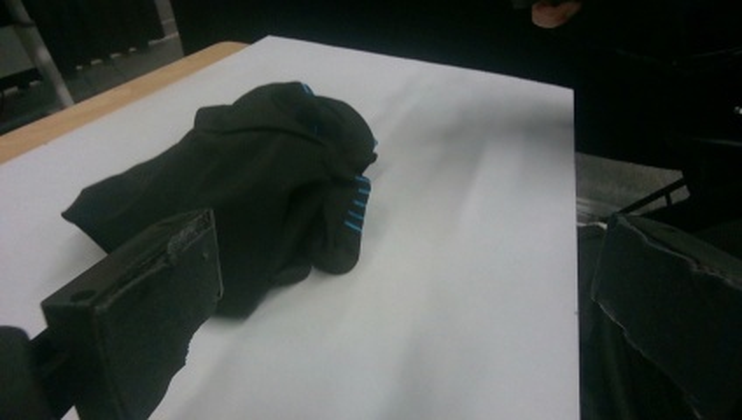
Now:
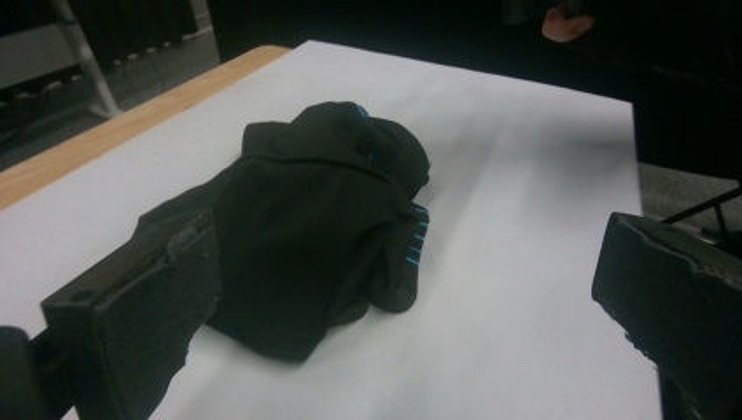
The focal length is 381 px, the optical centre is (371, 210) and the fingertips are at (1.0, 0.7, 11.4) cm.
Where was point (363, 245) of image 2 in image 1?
[297, 204]
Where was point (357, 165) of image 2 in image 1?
[295, 131]
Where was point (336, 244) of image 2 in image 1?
[271, 200]
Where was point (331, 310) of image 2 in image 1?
[270, 266]
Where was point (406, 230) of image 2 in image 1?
[344, 194]
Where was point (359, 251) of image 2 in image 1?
[295, 209]
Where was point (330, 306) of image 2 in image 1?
[269, 263]
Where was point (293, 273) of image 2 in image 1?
[231, 232]
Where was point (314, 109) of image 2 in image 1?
[260, 88]
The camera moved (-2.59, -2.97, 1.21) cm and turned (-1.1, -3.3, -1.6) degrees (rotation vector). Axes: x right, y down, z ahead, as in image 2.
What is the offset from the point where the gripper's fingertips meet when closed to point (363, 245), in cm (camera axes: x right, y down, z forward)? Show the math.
Same point in image 1: (297, 204)
Lens distortion: small
Corrected for the turn = (297, 204) rotated by (1.1, 3.3, 1.6) degrees = (320, 195)
Parallax in y = 195 - 245 = -50 px
Pixels from centre = 195 - 210 = -15 px
Depth = (focal length * move down - pixels from centre * move ahead) / parallax = (381 * (-2.97) - (-15) * 1.21) / (-50) = (-1131.57 - (-18.15)) / (-50) = -1113.42 / (-50) = 22.3 cm
Right of the camera = (x - centre x) * depth / focal length = (363 - 371) * 22.3 / 381 = -0.5 cm
Down from the camera = (y - centre y) * depth / focal length = (245 - 210) * 22.3 / 381 = 2.0 cm
From the fingertips = (right, down, depth) - fingertips = (-0.5, 2.0, 22.3) - (1.0, 0.7, 11.4) = (-1.5, 1.3, 10.9) cm
If I closed now, would that point be between the fingertips? no
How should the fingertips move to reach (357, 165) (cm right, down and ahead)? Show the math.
Same point in image 1: (295, 131)
Lens distortion: small
Corrected for the turn = (295, 131) rotated by (1.1, 3.3, 1.6) degrees = (320, 122)
Parallax in y = 122 - 165 = -43 px
Pixels from centre = 122 - 210 = -88 px
Depth = (focal length * move down - pixels from centre * move ahead) / parallax = (381 * (-2.97) - (-88) * 1.21) / (-43) = (-1131.57 - (-106.48)) / (-43) = -1025.09 / (-43) = 23.8 cm
Right of the camera = (x - centre x) * depth / focal length = (357 - 371) * 23.8 / 381 = -0.9 cm
Down from the camera = (y - centre y) * depth / focal length = (165 - 210) * 23.8 / 381 = -2.8 cm
From the fingertips = (right, down, depth) - fingertips = (-0.9, -2.8, 23.8) - (1.0, 0.7, 11.4) = (-1.9, -3.5, 12.4) cm
If I closed now, would that point be between the fingertips? no
